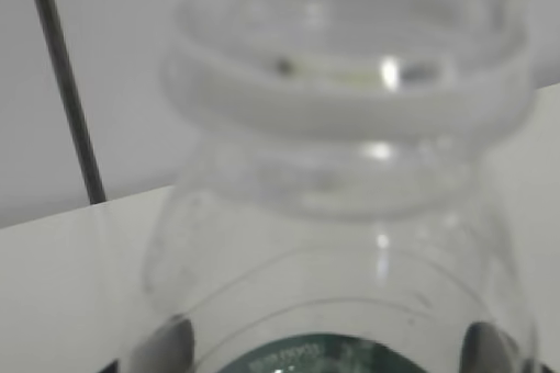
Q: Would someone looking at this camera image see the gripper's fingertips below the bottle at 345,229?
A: Yes.
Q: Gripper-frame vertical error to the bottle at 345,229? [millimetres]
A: You'd move 50 mm down.
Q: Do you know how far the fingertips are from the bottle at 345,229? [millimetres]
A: Looks like 178 mm.
